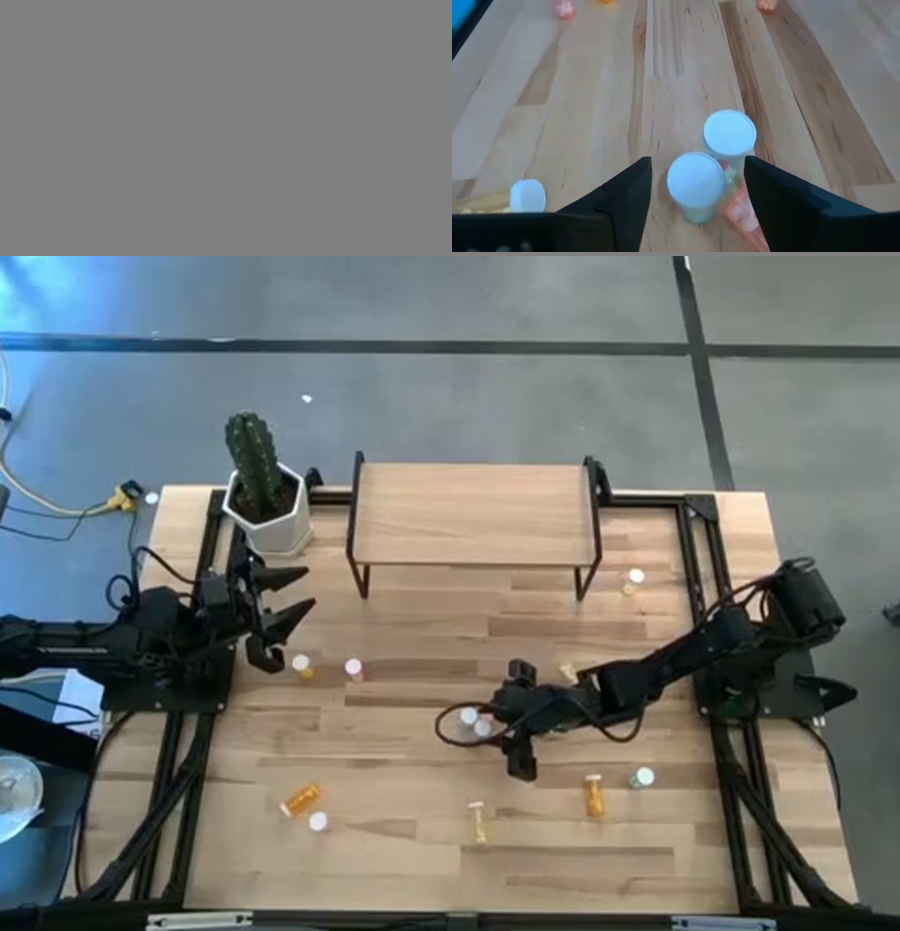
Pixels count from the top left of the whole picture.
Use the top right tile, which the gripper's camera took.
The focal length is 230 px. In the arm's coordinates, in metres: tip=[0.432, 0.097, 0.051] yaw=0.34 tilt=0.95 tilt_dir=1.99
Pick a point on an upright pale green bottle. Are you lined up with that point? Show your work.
Upright pale green bottle: at (696, 183)
Spot straight below the gripper: (702, 164)
Offset right in the image ~ -0.002 m
Offset up in the image ~ -0.010 m
Image right, in the arm's axes = (cos(yaw), sin(yaw)) = (cos(0.34), sin(0.34)) = (0.943, 0.333)
Image up, in the arm's axes = (-sin(yaw), cos(yaw)) = (-0.333, 0.943)
Move = offset right * image right + offset up * image up = -0.002 * (0.943, 0.333) + (-0.010) * (-0.333, 0.943) = (0.001, -0.010) m
New position = tip + move = (0.432, 0.097) + (0.001, -0.010) = (0.433, 0.087) m
Distance to move = sqrt(0.001**2 + (-0.010)**2) = 0.010 m
Lined up (within 0.02 m)? 0.010 < 0.02, so yes
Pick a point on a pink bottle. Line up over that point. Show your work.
Pink bottle: at (743, 211)
Spot straight below the gripper: (702, 164)
Offset right in the image ~ 0.025 m
Offset up in the image ~ -0.008 m
Image right, in the arm's axes = (cos(yaw), sin(yaw)) = (cos(0.34), sin(0.34)) = (0.943, 0.333)
Image up, in the arm's axes = (-sin(yaw), cos(yaw)) = (-0.333, 0.943)
Move = offset right * image right + offset up * image up = 0.025 * (0.943, 0.333) + (-0.008) * (-0.333, 0.943) = (0.026, 0.001) m
New position = tip + move = (0.432, 0.097) + (0.026, 0.001) = (0.458, 0.098) m
Distance to move = sqrt(0.026**2 + 0.001**2) = 0.026 m
Lined up before the move (within 0.02 m)? 0.026 >= 0.02, so no
